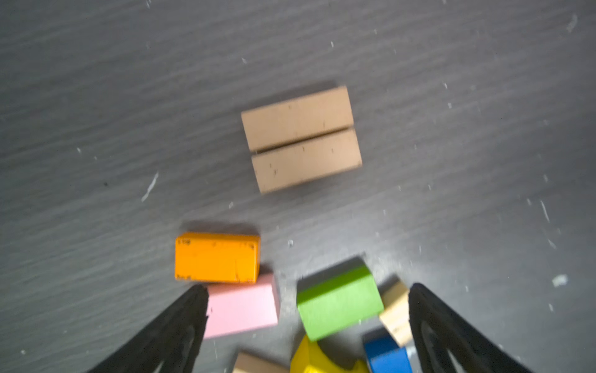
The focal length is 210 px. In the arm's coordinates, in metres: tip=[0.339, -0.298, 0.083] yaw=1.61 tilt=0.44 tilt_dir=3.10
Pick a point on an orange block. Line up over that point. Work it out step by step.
Orange block: pixel (214, 258)
Spot straight below the gripper: (299, 246)
Offset right in the picture ≈ -0.061 m
Offset up in the picture ≈ -0.003 m
Picture right, in the arm's axes = (cos(yaw), sin(yaw)) = (cos(1.61), sin(1.61)) = (-0.039, 0.999)
Picture up, in the arm's axes = (-sin(yaw), cos(yaw)) = (-0.999, -0.039)
Move = offset right × picture right + offset up × picture up = -0.061 × (-0.039, 0.999) + (-0.003) × (-0.999, -0.039) = (0.005, -0.061) m
New position = tip + move = (0.339, -0.298) + (0.005, -0.061) = (0.344, -0.359) m
Length of the move = √(0.005² + (-0.061)²) = 0.061 m
Lined up before moving (within 0.02 m)? 0.061 ≥ 0.02, so no
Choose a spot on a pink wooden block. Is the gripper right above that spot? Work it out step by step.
Pink wooden block: pixel (243, 307)
Spot straight below the gripper: (299, 246)
Offset right in the picture ≈ -0.041 m
Offset up in the picture ≈ -0.037 m
Picture right, in the arm's axes = (cos(yaw), sin(yaw)) = (cos(1.61), sin(1.61)) = (-0.039, 0.999)
Picture up, in the arm's axes = (-sin(yaw), cos(yaw)) = (-0.999, -0.039)
Move = offset right × picture right + offset up × picture up = -0.041 × (-0.039, 0.999) + (-0.037) × (-0.999, -0.039) = (0.039, -0.040) m
New position = tip + move = (0.339, -0.298) + (0.039, -0.040) = (0.378, -0.338) m
Length of the move = √(0.039² + (-0.040)²) = 0.056 m
Lined up (within 0.02 m)? 0.056 ≥ 0.02, so no
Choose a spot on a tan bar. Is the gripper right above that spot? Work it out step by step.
Tan bar: pixel (286, 122)
Spot straight below the gripper: (299, 246)
Offset right in the picture ≈ -0.009 m
Offset up in the picture ≈ 0.085 m
Picture right, in the arm's axes = (cos(yaw), sin(yaw)) = (cos(1.61), sin(1.61)) = (-0.039, 0.999)
Picture up, in the arm's axes = (-sin(yaw), cos(yaw)) = (-0.999, -0.039)
Move = offset right × picture right + offset up × picture up = -0.009 × (-0.039, 0.999) + 0.085 × (-0.999, -0.039) = (-0.085, -0.012) m
New position = tip + move = (0.339, -0.298) + (-0.085, -0.012) = (0.254, -0.310) m
Length of the move = √((-0.085)² + (-0.012)²) = 0.086 m
Lined up (within 0.02 m)? 0.086 ≥ 0.02, so no
